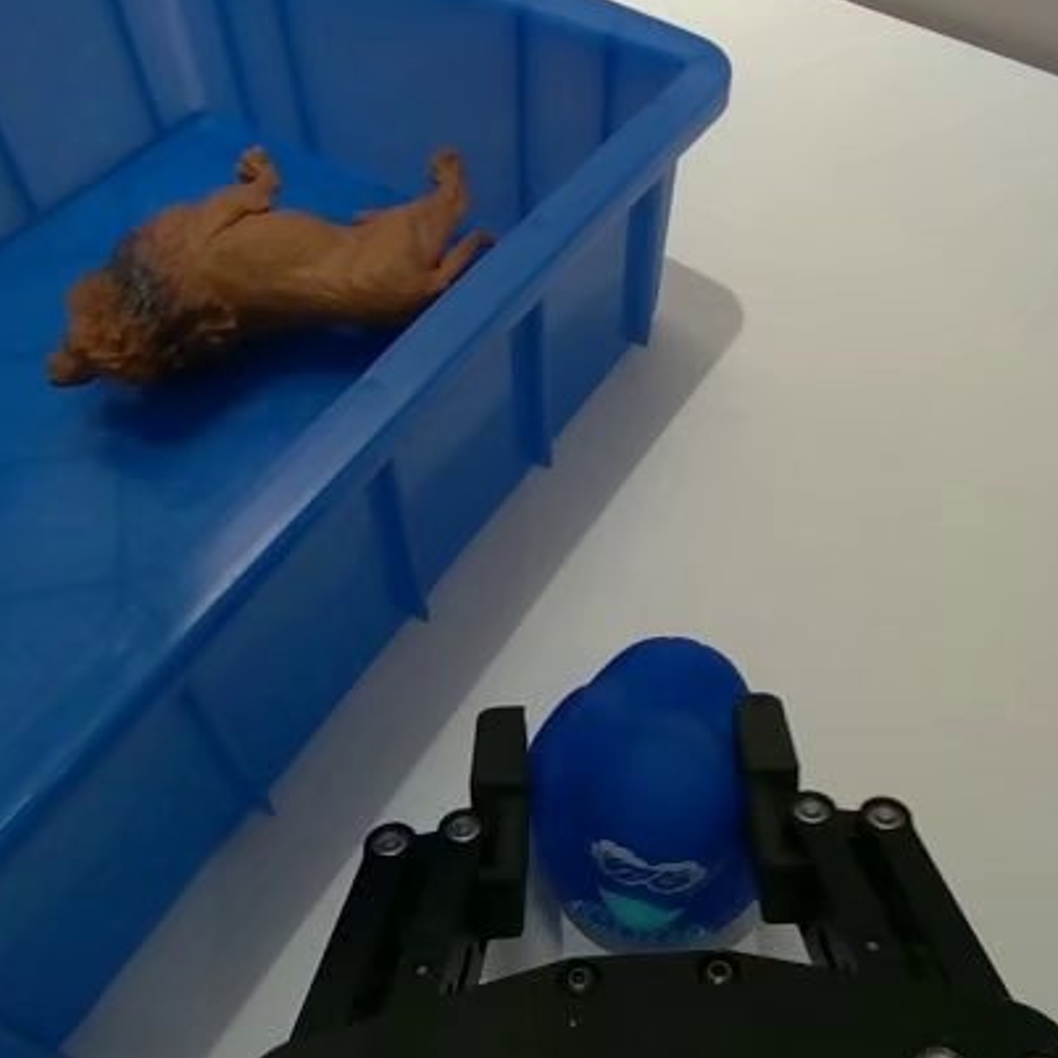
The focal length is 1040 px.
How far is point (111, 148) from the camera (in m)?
0.287
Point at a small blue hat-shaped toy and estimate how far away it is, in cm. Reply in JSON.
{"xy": [638, 775], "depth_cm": 15.5}
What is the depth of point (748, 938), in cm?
17.3
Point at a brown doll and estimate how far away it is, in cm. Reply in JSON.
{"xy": [222, 269], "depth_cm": 22.7}
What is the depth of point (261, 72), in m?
0.286
